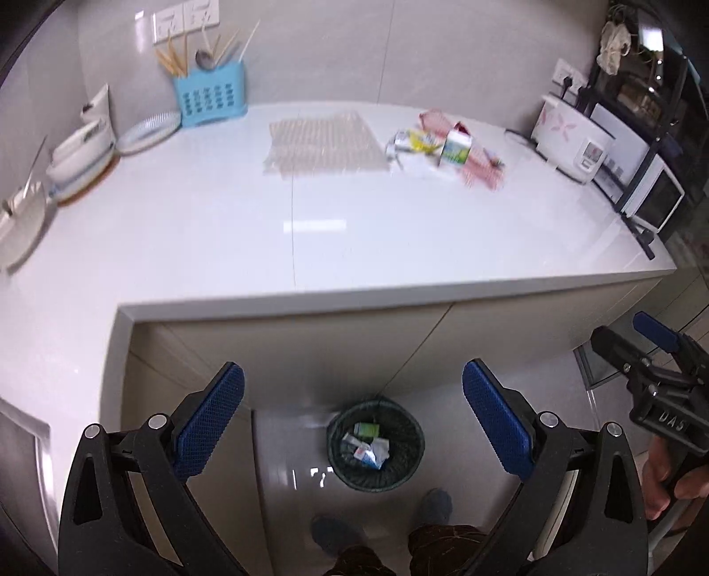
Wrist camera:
> Which is further into the scene, pixel <465, 453> or pixel <407, 415>?
The more distant is pixel <465, 453>.
> Which is further into the scene, pixel <209, 150> or pixel <275, 272>?
The more distant is pixel <209, 150>.
> Which is further into the scene, pixel <342, 321> or pixel <462, 397>?
The more distant is pixel <462, 397>.
